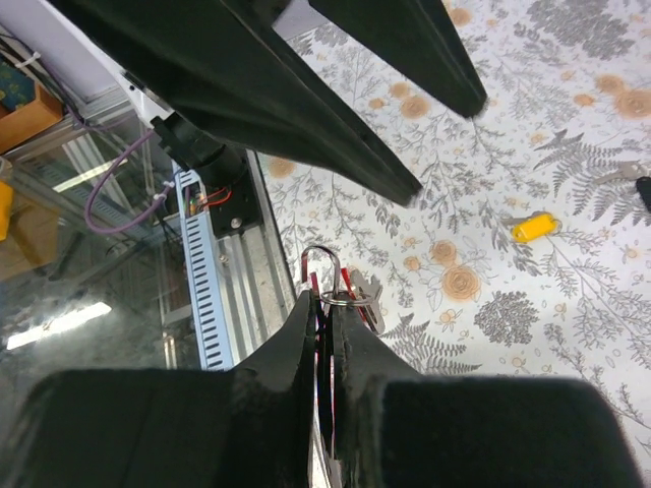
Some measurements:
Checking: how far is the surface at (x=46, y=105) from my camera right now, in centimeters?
Roughly 68.8 cm.
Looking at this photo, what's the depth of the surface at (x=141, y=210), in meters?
Roughly 0.593 m.
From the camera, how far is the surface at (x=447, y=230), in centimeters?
Roughly 46.8 cm.
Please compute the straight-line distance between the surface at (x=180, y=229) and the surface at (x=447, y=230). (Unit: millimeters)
Roughly 362 mm.
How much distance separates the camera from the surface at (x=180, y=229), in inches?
Roughly 22.2 in.
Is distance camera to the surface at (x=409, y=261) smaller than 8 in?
No.
